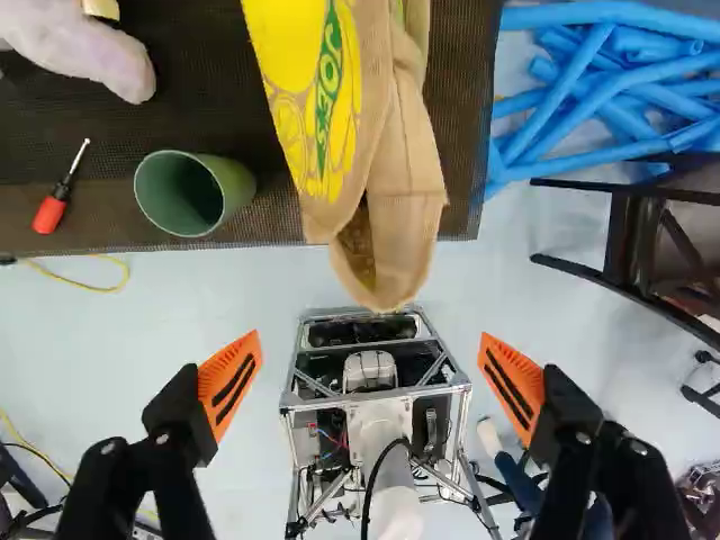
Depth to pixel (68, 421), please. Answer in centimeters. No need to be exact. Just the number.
128
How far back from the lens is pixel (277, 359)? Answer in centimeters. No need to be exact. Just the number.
130
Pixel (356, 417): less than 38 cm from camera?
no
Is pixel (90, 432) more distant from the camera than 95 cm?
yes
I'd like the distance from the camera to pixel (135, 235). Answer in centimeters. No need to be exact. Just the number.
44
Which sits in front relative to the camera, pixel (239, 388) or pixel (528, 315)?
pixel (239, 388)
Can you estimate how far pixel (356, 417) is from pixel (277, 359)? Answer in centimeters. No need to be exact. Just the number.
67
